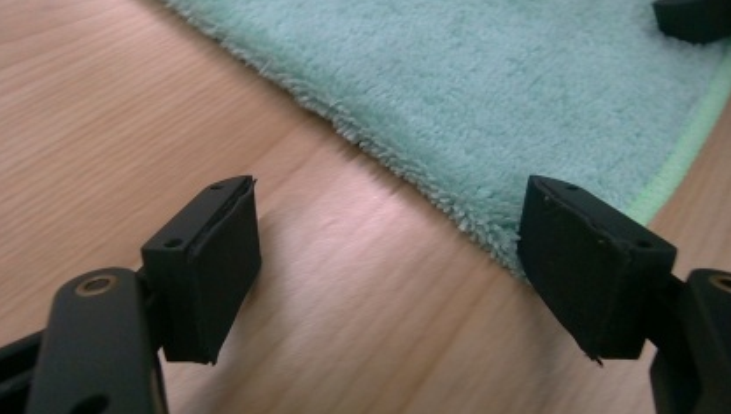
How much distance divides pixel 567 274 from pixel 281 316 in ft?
0.221

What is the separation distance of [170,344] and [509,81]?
0.114 metres

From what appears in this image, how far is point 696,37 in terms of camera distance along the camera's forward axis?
5.15 inches

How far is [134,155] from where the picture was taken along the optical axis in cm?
11.5

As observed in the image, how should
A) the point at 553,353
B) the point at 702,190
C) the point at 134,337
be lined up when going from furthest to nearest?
the point at 702,190 → the point at 553,353 → the point at 134,337

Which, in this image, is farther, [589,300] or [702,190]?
[702,190]

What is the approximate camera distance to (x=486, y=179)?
0.101 m

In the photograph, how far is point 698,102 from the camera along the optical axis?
11.9 cm

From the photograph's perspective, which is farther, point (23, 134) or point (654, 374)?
point (23, 134)

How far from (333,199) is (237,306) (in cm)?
4.3

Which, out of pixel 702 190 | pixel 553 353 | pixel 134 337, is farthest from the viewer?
pixel 702 190

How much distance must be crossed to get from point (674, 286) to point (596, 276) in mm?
12

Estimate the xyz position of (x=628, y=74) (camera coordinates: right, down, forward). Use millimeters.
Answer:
(87, -44, 124)

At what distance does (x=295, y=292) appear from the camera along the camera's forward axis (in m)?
0.100

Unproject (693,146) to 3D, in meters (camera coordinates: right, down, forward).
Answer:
(0.100, -0.018, 0.115)

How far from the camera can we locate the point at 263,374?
0.092m

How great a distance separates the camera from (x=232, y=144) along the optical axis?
0.385 feet

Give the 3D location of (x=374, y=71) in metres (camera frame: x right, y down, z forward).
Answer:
(0.003, -0.041, 0.115)

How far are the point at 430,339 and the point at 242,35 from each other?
115mm

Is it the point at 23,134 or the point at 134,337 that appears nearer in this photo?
the point at 134,337

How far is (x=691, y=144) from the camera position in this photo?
0.377 feet

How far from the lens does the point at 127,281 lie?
0.064 meters

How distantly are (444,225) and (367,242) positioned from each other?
23 mm
